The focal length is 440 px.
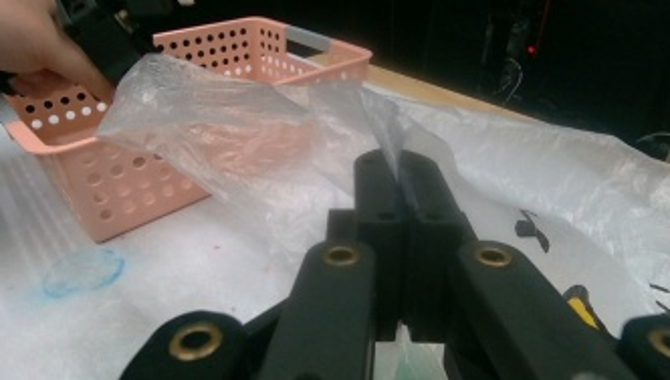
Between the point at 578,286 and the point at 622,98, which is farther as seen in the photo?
the point at 622,98

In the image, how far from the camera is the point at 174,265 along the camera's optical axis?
301 millimetres

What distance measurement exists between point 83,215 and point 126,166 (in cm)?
4.3

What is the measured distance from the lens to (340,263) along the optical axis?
7.1cm

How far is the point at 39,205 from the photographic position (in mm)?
363

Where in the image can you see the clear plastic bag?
(220,114)

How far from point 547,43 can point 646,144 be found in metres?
0.558

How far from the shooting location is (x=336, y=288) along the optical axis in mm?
64

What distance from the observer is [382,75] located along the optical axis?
2.079 ft

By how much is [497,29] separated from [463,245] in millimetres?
1930

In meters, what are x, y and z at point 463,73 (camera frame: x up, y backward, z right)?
(0.477, -1.761, 0.527)

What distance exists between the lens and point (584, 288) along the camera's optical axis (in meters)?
0.265

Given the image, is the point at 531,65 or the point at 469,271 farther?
the point at 531,65

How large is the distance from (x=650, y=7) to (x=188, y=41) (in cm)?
154.7

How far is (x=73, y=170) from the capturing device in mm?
284

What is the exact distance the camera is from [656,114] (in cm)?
143.8

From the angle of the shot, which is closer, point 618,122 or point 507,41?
point 618,122

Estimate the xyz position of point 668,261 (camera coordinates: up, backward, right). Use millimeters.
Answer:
(-47, -276, 219)
